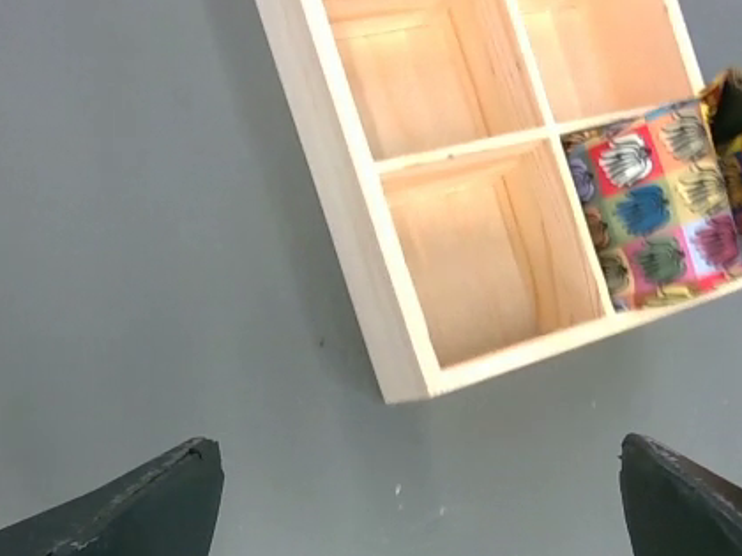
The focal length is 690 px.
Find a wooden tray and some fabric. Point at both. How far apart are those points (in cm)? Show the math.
Wooden tray: at (437, 62), depth ≈ 29.8 cm
Fabric: at (649, 182), depth ≈ 24.0 cm
Gap across the image ≈ 9.9 cm
Depth gap = 29.8 - 24.0 = 5.8 cm
Total distance = √(gap across the image² + depth gap²) = √(9.9² + 5.8²) = 11.5 cm
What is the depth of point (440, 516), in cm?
28.5
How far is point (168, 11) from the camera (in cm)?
26.5
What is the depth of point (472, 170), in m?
0.270
